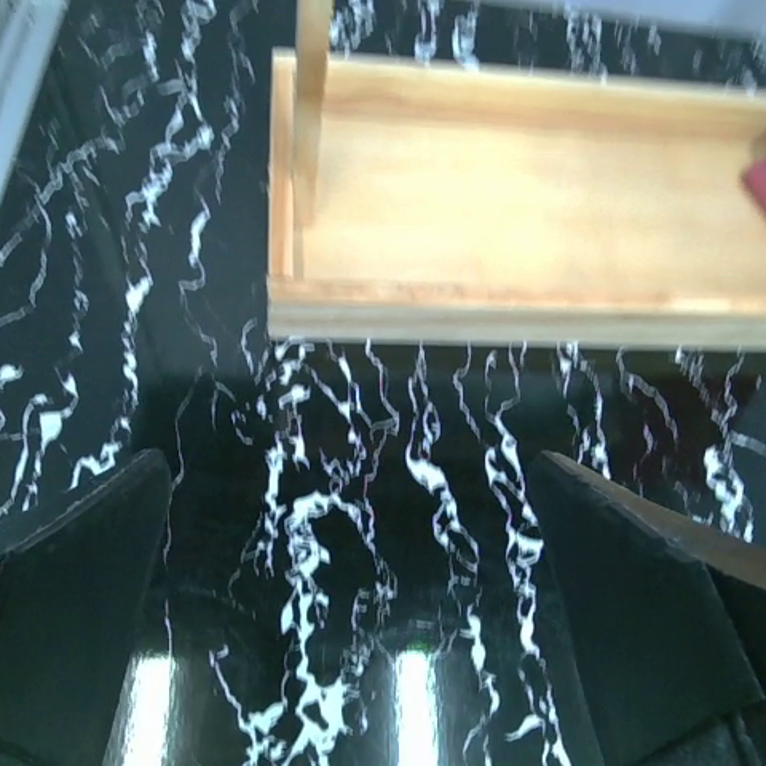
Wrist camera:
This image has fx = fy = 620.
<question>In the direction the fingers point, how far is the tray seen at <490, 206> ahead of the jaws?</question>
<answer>36.9 centimeters or so.</answer>
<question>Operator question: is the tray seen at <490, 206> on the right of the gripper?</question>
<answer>yes</answer>
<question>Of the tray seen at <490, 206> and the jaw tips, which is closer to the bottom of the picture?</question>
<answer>The jaw tips are closer to the bottom edge than the tray seen at <490, 206>.</answer>
